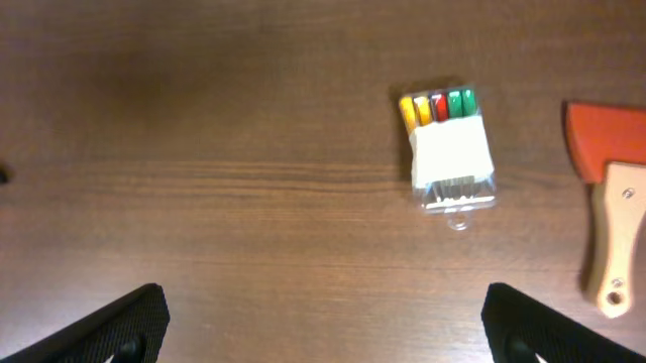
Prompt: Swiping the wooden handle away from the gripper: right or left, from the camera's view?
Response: right

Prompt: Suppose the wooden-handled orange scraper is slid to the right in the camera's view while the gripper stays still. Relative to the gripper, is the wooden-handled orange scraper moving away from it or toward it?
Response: away from it

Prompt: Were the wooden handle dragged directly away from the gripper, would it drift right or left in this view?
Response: right

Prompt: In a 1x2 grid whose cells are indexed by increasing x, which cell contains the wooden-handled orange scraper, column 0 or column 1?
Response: column 1

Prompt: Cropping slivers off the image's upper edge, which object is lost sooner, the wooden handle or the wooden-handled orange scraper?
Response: the wooden-handled orange scraper

